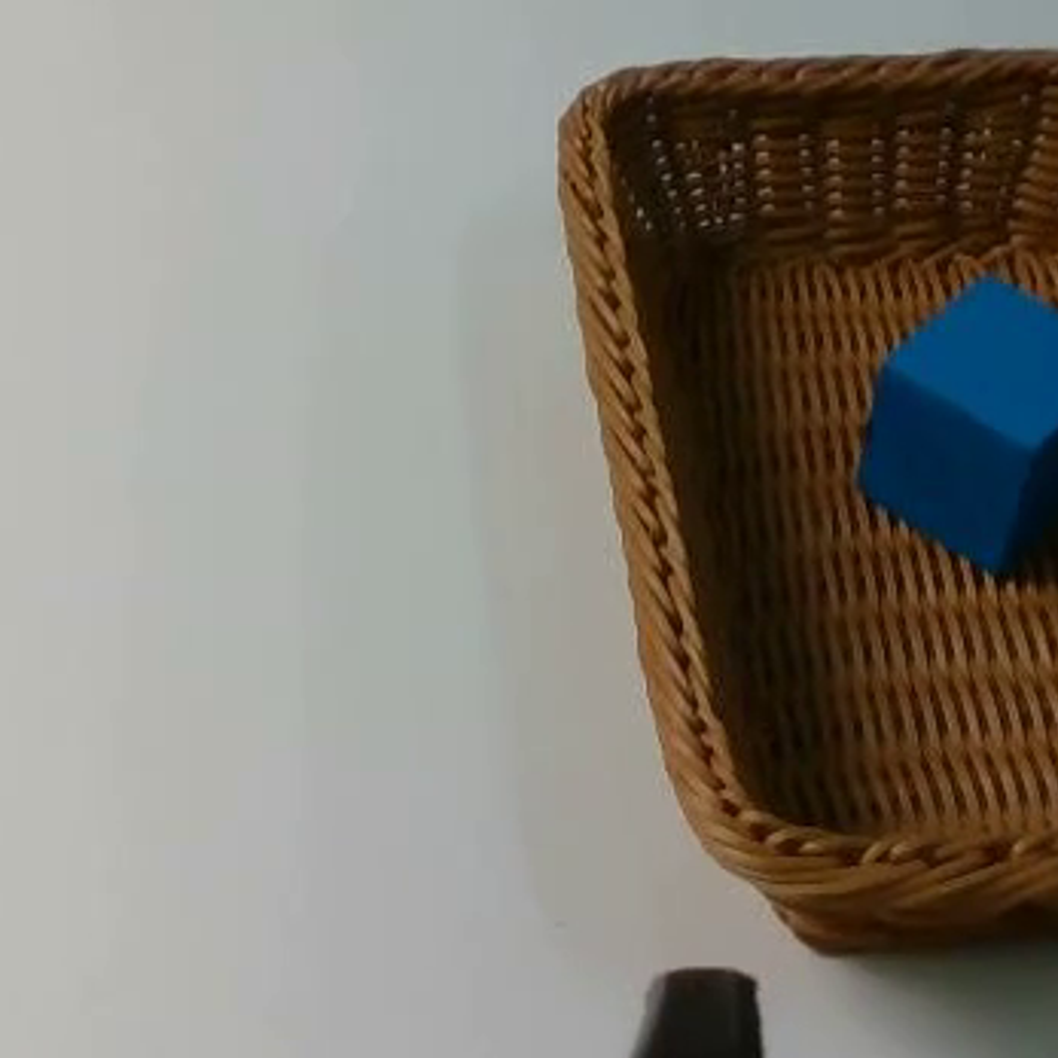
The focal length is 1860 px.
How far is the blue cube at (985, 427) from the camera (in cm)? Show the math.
Real span ~ 6.9 cm
Endpoints: (928, 533), (1050, 308)
Span in the image = sqrt((1050 - 928)**2 + (533 - 308)**2) = 256 px
Depth = focal length * real span / span in the image = 1860 * 6.9 / 256 = 50.1 cm
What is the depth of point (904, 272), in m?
0.601
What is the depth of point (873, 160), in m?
0.592
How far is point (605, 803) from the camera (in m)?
0.471
